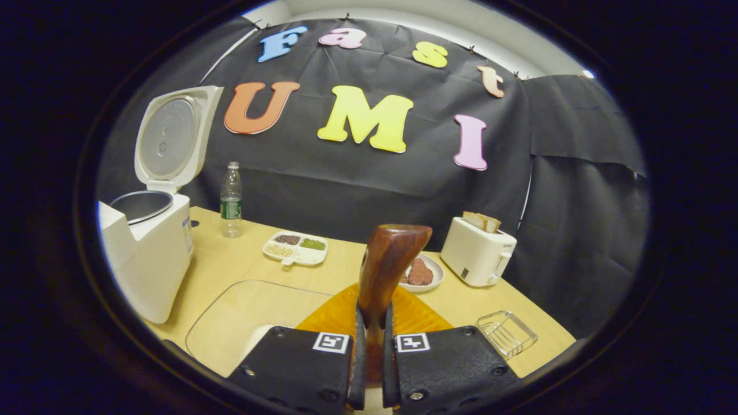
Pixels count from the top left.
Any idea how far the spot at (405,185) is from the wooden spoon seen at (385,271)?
65.1 centimetres
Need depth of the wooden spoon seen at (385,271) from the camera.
8.5 centimetres
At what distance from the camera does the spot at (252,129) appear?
53.9 centimetres
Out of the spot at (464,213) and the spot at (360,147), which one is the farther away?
the spot at (360,147)
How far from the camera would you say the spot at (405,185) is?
70.7 centimetres
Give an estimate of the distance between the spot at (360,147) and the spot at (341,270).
49.7 centimetres
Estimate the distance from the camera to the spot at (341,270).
40.5 centimetres
